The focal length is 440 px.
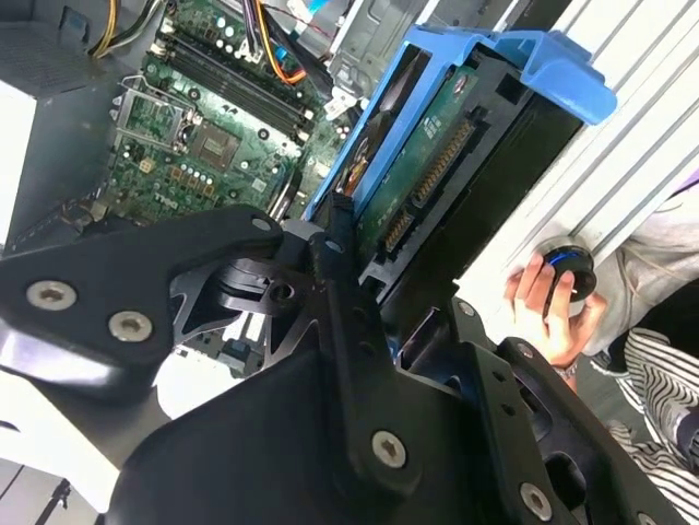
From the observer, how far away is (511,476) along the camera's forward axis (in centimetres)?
6.8

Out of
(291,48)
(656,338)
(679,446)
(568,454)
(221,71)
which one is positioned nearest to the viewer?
(568,454)

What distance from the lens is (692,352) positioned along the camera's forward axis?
688 millimetres

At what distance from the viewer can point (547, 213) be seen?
0.492 m

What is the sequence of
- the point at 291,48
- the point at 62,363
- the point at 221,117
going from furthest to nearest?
the point at 221,117, the point at 291,48, the point at 62,363

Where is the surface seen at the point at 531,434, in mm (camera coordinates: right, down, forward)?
(34, 32, 80)

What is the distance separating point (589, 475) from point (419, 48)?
15.0 cm

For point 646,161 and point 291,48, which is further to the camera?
point 646,161

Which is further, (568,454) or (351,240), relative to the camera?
(351,240)

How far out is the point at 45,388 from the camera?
0.061 metres

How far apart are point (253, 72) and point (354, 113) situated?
0.363 ft

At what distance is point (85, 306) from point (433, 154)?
88mm

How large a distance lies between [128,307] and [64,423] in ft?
0.060

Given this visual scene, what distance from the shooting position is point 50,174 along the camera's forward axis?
35.7 cm

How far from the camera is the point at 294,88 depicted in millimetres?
406

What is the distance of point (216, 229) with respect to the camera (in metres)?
0.098

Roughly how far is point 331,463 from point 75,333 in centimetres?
4.1

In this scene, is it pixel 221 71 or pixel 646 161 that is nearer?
pixel 221 71

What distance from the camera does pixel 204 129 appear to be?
0.433 m

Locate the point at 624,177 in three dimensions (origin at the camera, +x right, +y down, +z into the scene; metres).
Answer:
(0.302, -0.090, 0.468)

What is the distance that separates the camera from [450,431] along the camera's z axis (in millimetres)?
81

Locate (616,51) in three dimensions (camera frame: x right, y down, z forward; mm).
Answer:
(257, -199, 408)
